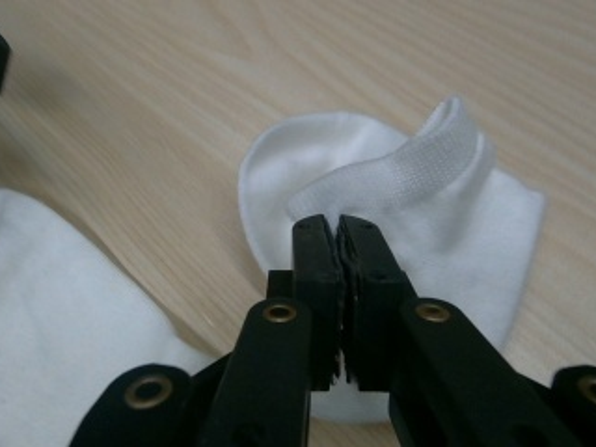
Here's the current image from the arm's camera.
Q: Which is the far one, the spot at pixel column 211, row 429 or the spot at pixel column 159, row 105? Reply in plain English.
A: Of the spot at pixel column 211, row 429 and the spot at pixel column 159, row 105, the one farther from the camera is the spot at pixel column 159, row 105.
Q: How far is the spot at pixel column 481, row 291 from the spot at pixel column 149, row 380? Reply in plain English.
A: The spot at pixel column 149, row 380 lies at a distance from the spot at pixel column 481, row 291 of about 9.8 cm.
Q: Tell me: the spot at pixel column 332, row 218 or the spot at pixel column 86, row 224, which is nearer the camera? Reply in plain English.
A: Of the two, the spot at pixel column 332, row 218 and the spot at pixel column 86, row 224, the one nearest the camera is the spot at pixel column 332, row 218.
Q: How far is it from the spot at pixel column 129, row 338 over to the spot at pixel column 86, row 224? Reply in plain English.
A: Measured in 3D, the distance from the spot at pixel column 129, row 338 to the spot at pixel column 86, row 224 is 4.8 cm.
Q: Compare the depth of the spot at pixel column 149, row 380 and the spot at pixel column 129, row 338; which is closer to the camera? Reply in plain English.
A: In the depth comparison of the spot at pixel column 149, row 380 and the spot at pixel column 129, row 338, the closer one is the spot at pixel column 149, row 380.
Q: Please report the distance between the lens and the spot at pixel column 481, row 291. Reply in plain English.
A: Seen from the camera, the spot at pixel column 481, row 291 lies at a depth of 12.0 cm.
